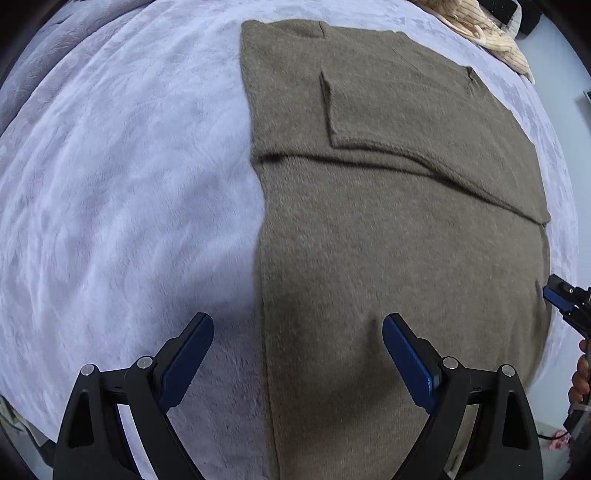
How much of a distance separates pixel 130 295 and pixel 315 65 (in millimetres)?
231

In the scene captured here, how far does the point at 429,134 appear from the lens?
163 mm

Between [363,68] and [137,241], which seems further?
[363,68]

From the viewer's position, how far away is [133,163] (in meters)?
0.12

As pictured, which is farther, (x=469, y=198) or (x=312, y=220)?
(x=469, y=198)

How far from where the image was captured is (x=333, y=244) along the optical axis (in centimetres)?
13.9

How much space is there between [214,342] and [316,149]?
0.459 feet

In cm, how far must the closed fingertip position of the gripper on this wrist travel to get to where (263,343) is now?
3.0

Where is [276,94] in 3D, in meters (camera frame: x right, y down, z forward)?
(-0.016, -0.118, 0.143)

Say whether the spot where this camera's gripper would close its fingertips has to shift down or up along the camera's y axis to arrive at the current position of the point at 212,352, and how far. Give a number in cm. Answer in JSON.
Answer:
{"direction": "down", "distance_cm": 2.8}

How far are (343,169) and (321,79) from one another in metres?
0.09

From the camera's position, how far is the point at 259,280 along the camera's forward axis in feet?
0.44

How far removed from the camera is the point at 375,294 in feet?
0.46

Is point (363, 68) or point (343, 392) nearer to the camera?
point (343, 392)

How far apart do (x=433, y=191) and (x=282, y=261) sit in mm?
133

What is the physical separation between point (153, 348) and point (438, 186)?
0.24 m

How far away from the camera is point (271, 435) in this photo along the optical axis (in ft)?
0.40

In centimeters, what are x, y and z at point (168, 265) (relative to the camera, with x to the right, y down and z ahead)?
(-8.0, 0.9, 12.5)

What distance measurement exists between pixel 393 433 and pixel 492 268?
0.18 metres

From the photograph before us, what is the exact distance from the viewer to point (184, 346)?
0.08 meters

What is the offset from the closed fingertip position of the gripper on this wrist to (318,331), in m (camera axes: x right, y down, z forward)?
(0.013, 0.014, 0.002)

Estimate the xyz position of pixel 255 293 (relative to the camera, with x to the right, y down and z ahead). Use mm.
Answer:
(-25, 26, 133)

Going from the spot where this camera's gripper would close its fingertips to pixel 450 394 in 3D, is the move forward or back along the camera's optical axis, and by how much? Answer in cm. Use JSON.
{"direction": "back", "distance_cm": 8.2}

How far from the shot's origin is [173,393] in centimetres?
6.3

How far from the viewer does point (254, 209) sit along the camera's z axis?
138 mm
